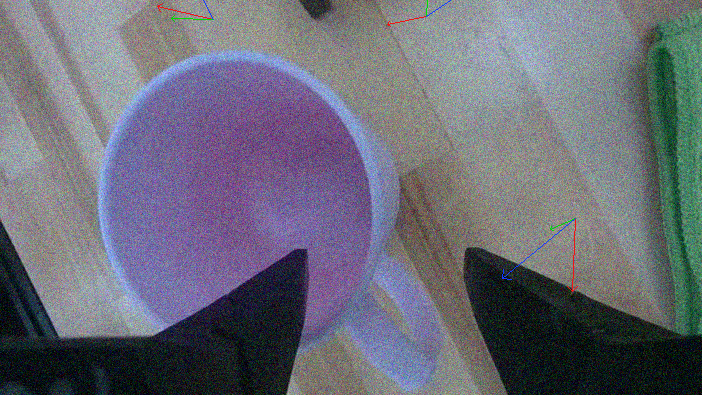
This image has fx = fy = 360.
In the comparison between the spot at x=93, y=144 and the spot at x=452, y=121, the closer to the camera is the spot at x=452, y=121.
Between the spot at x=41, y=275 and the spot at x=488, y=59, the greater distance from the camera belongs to the spot at x=41, y=275.
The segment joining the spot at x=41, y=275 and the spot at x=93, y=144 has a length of 9.7 cm.
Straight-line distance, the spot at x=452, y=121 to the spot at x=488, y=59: 3.2 cm.
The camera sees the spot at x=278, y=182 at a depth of 18.2 cm.
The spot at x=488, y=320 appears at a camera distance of 9.0 cm.
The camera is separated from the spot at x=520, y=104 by 16.5 cm.
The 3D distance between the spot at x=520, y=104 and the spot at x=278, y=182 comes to 12.3 cm.
